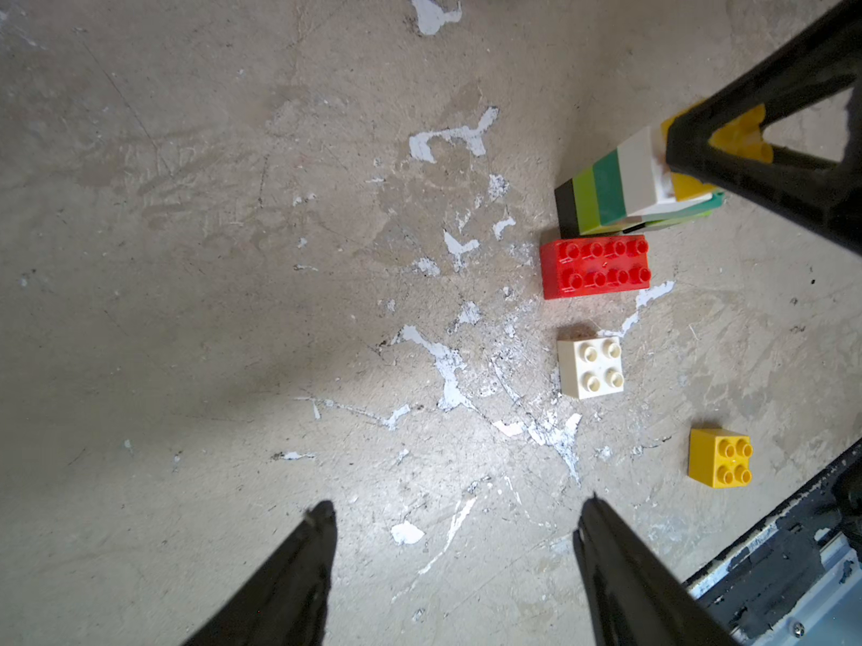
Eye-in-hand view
Q1. Please work out how wide the white brick at (590, 367) is. (in cm) Round it.
A1. 4 centimetres

Q2. What is the true 3D distance from the white brick at (590, 367) to the red brick at (595, 267) in cm? Round it.
A2. 6 centimetres

Q3. Pick the farther one: the white brick at (590, 367) or the giraffe at (614, 192).
A3. the white brick

Q4. Between the worktop at (178, 281) and the loose yellow brick at (719, 458), which is at greater depth?
A4. the loose yellow brick

